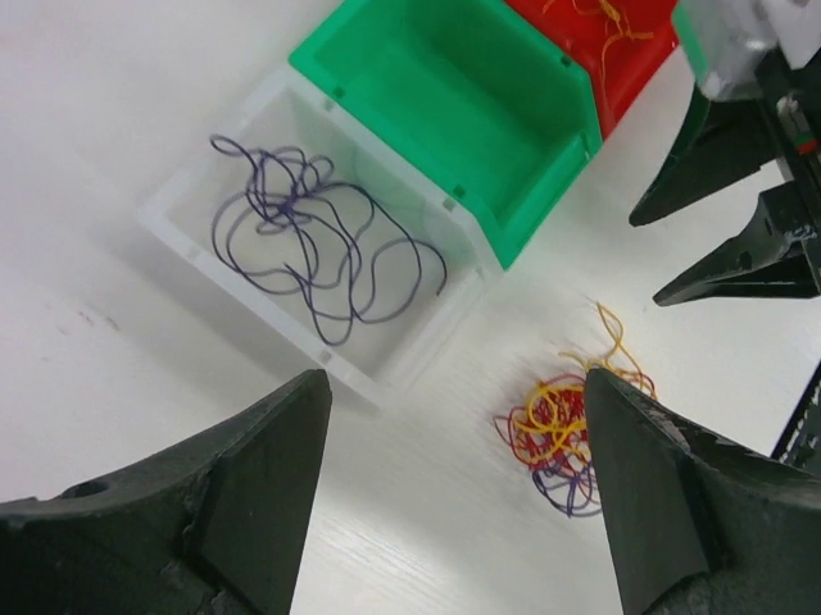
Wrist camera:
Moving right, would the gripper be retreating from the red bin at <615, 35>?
No
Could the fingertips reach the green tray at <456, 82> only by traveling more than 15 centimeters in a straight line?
Yes
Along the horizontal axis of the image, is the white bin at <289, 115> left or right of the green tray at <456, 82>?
left
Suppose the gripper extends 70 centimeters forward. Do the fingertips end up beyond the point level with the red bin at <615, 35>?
Yes
